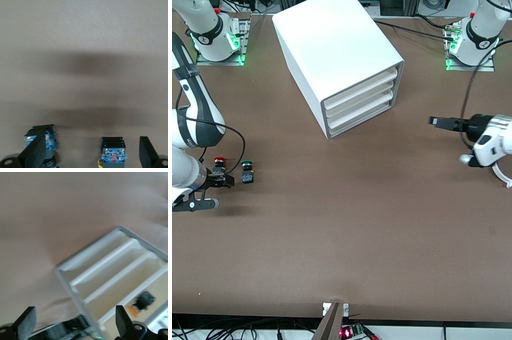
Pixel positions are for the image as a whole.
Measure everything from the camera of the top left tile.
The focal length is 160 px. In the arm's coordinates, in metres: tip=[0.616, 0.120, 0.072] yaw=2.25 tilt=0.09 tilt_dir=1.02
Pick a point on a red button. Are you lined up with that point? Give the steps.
Red button: at (113, 157)
Where the gripper would land: (95, 111)
Error right in the picture ≈ 0.024 m
Error up in the picture ≈ -0.059 m
Picture right, in the arm's axes = (cos(yaw), sin(yaw)) = (cos(2.25), sin(2.25)) = (-0.628, 0.778)
Picture up, in the arm's axes = (-sin(yaw), cos(yaw)) = (-0.778, -0.628)
Move = error right · picture right + error up · picture up = 0.024 · (-0.628, 0.778) + (-0.059) · (-0.778, -0.628) = (0.031, 0.056) m
Goal = tip + move = (0.616, 0.120) + (0.031, 0.056) = (0.647, 0.176) m
Distance to move = √(0.031² + 0.056²) = 0.064 m
Lined up (within 0.02 m)? 0.064 ≥ 0.02, so no
